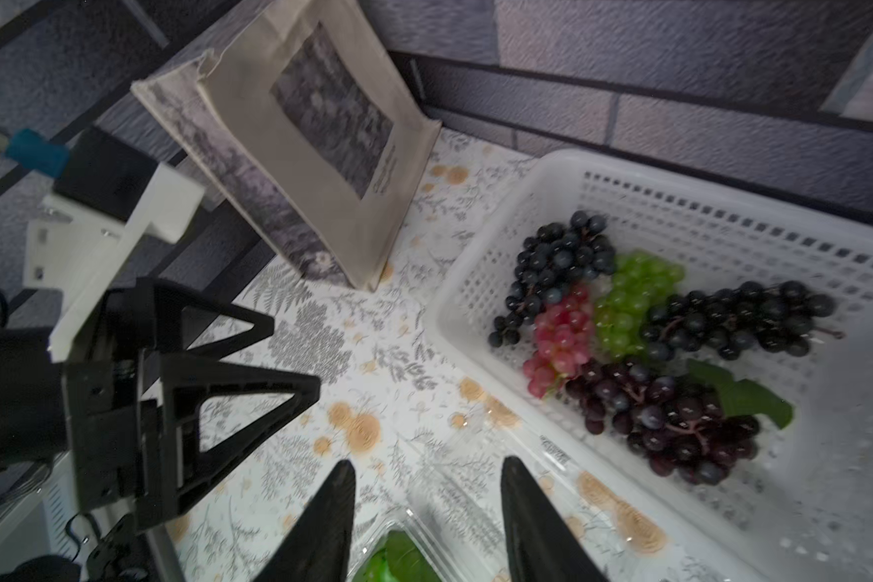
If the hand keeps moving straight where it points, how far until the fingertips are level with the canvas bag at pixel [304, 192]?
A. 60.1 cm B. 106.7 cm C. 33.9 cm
C
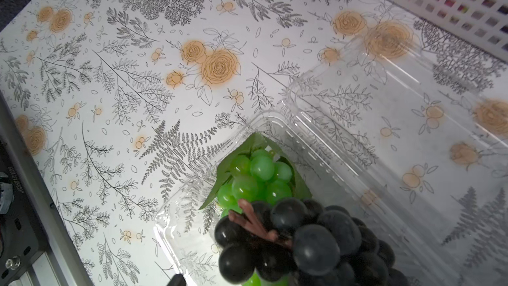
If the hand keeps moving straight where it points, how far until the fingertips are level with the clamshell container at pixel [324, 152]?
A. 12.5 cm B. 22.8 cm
A
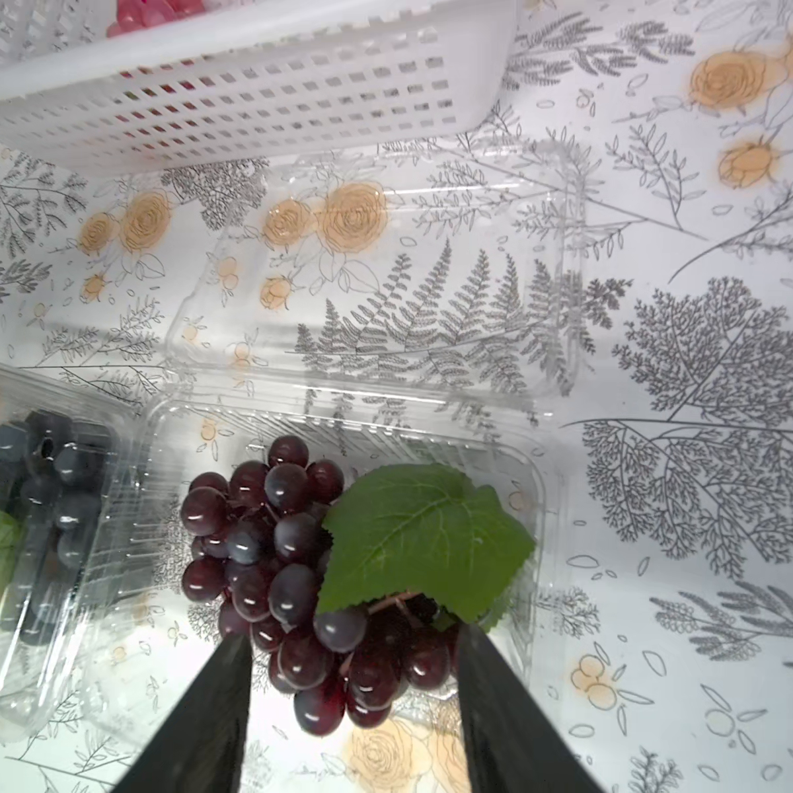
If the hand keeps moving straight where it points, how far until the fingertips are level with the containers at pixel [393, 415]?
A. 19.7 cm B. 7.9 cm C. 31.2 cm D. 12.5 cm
D
